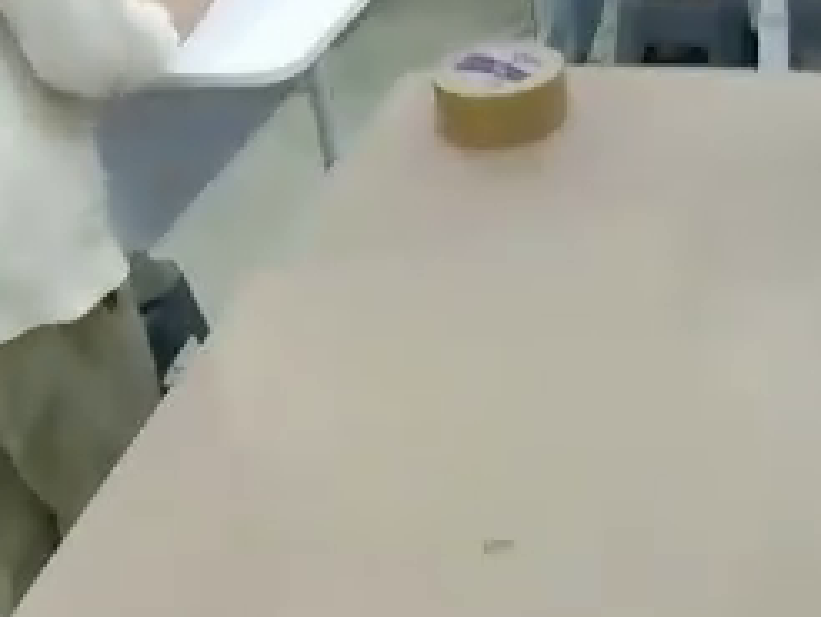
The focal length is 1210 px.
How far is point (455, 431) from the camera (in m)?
0.69
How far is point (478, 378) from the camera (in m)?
0.73
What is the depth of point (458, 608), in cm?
58.3
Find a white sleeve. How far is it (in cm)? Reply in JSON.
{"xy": [88, 35], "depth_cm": 89.1}
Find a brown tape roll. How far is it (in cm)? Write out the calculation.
Pixel: (498, 88)
Edge pixels: (435, 96), (565, 96)
Size in pixels = 565 - 435 = 130 px
True size ≈ 10.5 cm
Depth = focal length * true size / size in pixels = 1210 * 10.5 / 130 = 97.7 cm
